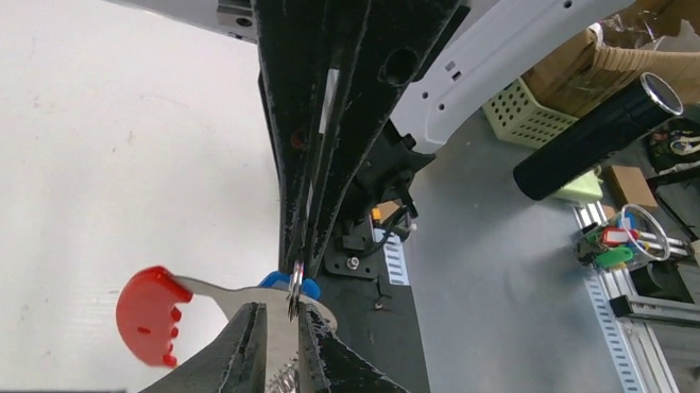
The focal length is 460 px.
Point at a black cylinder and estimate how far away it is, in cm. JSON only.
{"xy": [645, 103], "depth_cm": 58.1}
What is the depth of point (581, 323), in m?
0.65
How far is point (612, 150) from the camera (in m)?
0.64
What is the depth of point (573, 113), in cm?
71.3
